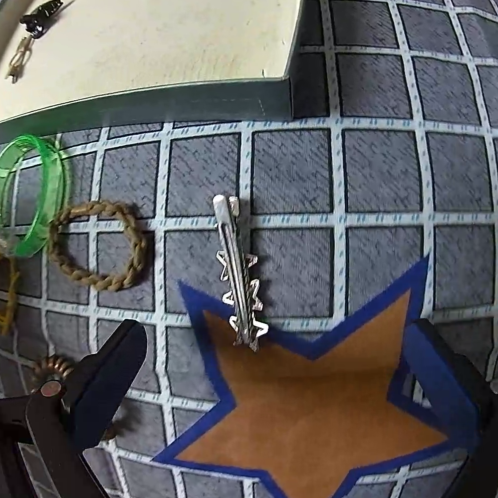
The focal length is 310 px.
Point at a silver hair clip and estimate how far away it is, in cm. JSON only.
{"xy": [242, 296], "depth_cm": 12.0}
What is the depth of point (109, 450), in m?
0.128
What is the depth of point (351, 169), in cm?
12.5
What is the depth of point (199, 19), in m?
0.136
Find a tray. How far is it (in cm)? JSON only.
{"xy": [203, 49], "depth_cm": 13.4}
